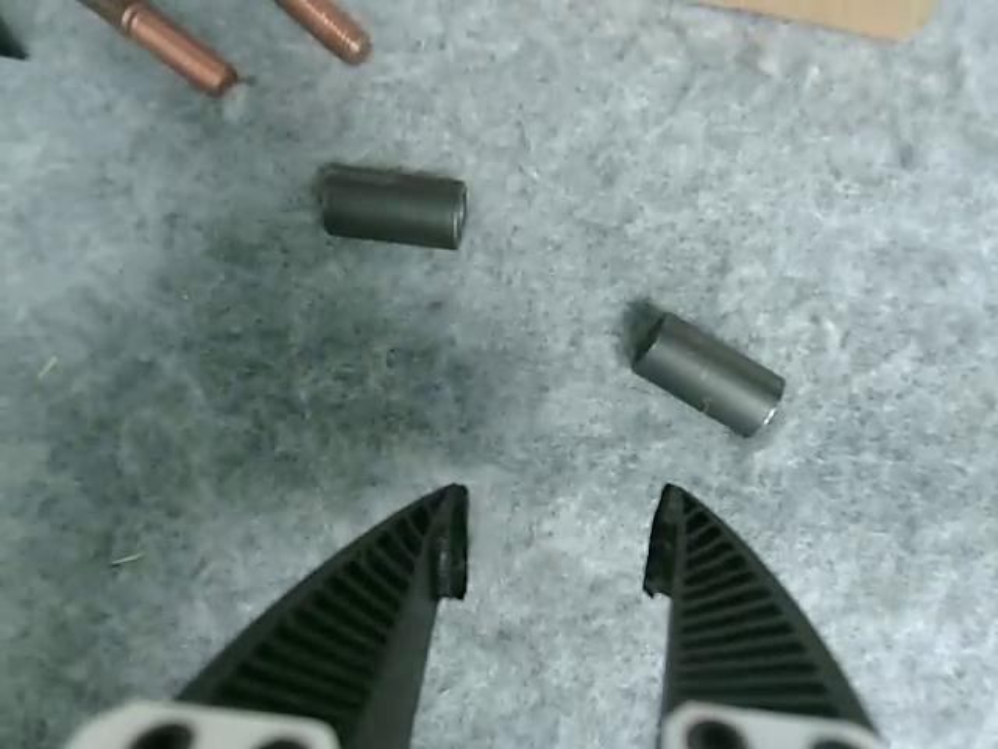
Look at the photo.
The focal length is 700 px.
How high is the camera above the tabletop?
0.178 m

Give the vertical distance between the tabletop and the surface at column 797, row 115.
0.000 m

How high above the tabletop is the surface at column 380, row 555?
0.071 m

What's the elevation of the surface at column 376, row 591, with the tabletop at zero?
0.076 m

